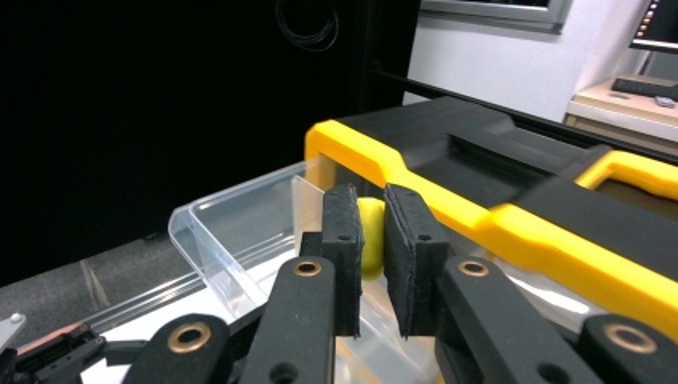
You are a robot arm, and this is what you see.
Q1. the depth at the spot at pixel x=419, y=84, in m?
A1. 1.177

Q2. How far is the spot at pixel x=445, y=120 from where the picture was taken, in m?
A2. 0.245

Q3. Does the spot at pixel x=613, y=26 lie farther from the camera than the spot at pixel x=546, y=159? (yes/no)
A3. Yes

Q4. Estimate depth: the spot at pixel x=333, y=152. [m]
A4. 0.212

Q5. Please identify which of the spot at pixel x=295, y=95 and the spot at pixel x=459, y=181 is nearest the camera.
A5. spot at pixel x=459, y=181

Q6. In three-dimensional space, how far apart are the spot at pixel x=445, y=120 and the spot at pixel x=613, y=26, in m?
A6. 1.229

Q7. Distance between the spot at pixel x=419, y=84 and the spot at pixel x=295, y=95 please
[m]
A7. 0.509

